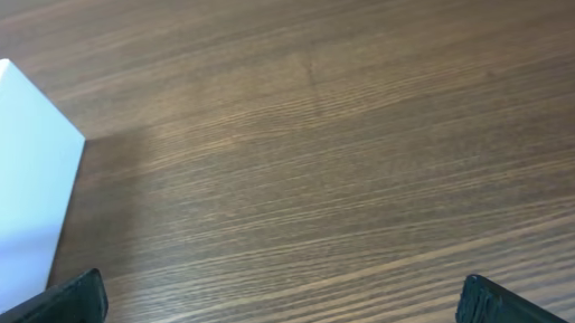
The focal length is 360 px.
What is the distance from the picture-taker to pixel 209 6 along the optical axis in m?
0.436

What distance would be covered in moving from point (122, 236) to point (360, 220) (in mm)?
167

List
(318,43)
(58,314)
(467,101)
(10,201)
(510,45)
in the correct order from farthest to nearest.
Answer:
(318,43) > (510,45) > (467,101) > (10,201) > (58,314)

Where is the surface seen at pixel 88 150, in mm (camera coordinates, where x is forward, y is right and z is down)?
(321, -176, -10)

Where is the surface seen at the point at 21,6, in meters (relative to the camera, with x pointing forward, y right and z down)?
(0.529, -0.393, -0.230)

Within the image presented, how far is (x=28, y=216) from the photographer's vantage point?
0.241 meters

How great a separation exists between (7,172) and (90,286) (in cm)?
19.7

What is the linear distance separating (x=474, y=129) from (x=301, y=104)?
0.435ft

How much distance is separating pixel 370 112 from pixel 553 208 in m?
0.134

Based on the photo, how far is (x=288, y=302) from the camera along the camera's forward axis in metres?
0.209

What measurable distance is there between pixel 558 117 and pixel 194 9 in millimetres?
389

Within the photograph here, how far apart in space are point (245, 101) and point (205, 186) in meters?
0.090

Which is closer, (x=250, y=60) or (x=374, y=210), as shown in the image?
(x=374, y=210)

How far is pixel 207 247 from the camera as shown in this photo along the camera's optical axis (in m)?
0.240

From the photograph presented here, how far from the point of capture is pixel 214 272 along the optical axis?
229 mm

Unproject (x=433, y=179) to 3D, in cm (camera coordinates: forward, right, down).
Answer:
(23.8, 9.6, 1.2)

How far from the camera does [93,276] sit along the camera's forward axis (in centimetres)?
8.9

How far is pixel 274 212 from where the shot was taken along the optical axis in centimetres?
24.6

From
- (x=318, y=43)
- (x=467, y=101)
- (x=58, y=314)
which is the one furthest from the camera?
(x=318, y=43)

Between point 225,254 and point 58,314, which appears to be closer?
point 58,314

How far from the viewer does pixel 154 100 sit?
34.6 centimetres

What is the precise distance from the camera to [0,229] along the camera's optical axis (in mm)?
218

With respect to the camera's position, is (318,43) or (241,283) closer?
(241,283)
